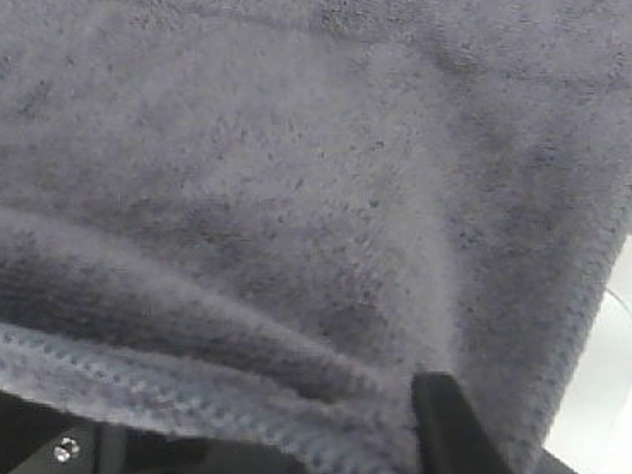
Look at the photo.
(1) How much distance separates the camera from point column 406, row 397? (Unit: millimetres)
Solution: Depth: 109 mm.
(2) I'd like the distance from the camera to point column 326, row 432. (Unit: millimetres)
Solution: Around 98 mm.
(3) need distance point column 365, row 442 to point column 595, row 397
(Unit: millimetres)
Solution: 439 mm
(4) As seen in the photo, which lies farther from the camera: point column 406, row 440 or point column 595, row 397?
Solution: Point column 595, row 397 is the more distant one.
(5) What's the z-distance of point column 86, row 428 from the camera? (Unit: millimetres)
Solution: Maybe 351 mm.
(6) Tell me how far into the scene point column 365, row 442 sits, measured from the camera. (Unit: millimetres)
Solution: Looks like 96 mm.
(7) Can you measure point column 86, row 428 to point column 429, row 389? (Unit: millimetres)
Solution: ~267 mm
